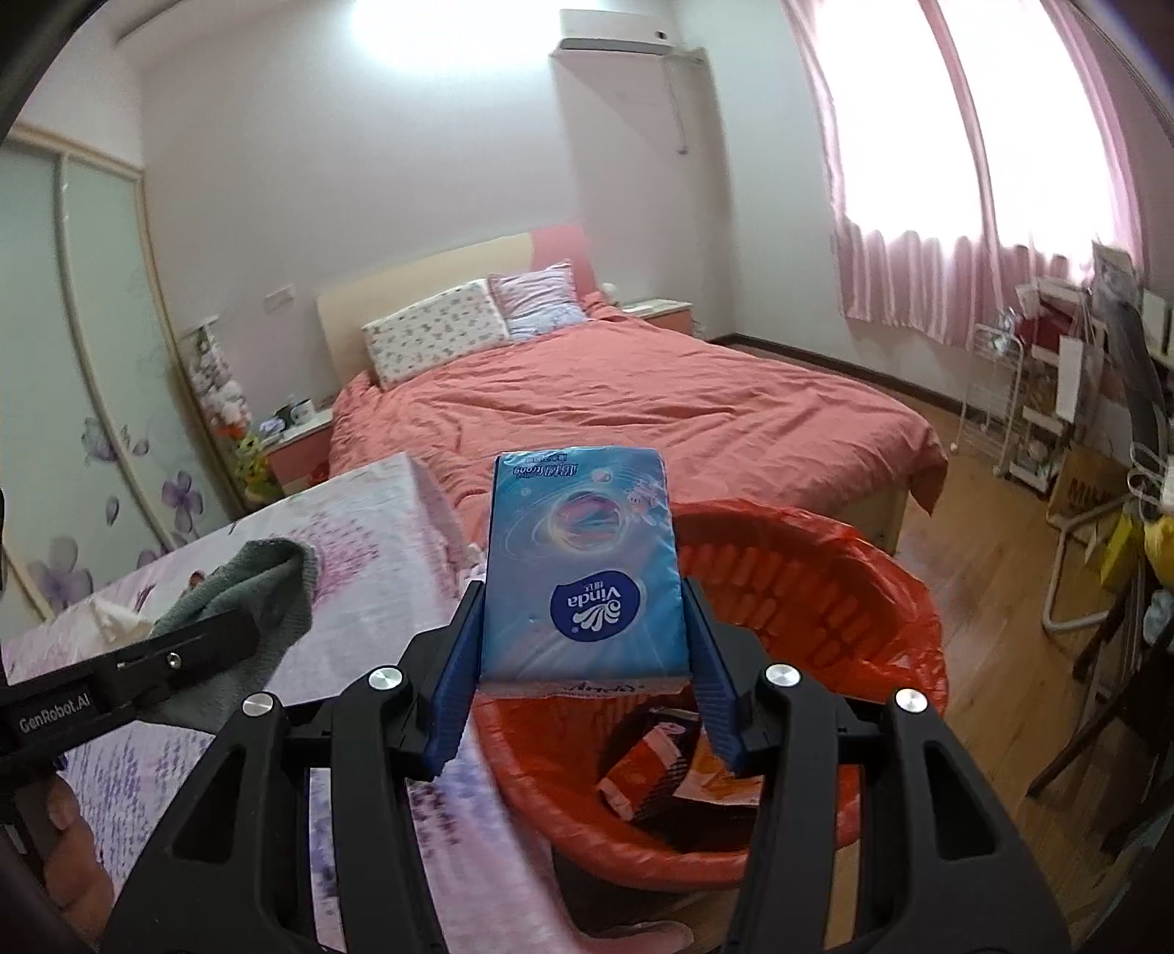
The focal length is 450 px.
**Which side edge of the frame is the orange bag seen at <825, 601> farthest from: right or left?**
Left

**Is a small leftward camera yaw a good way to centre the orange bag seen at <825, 601>?**
No

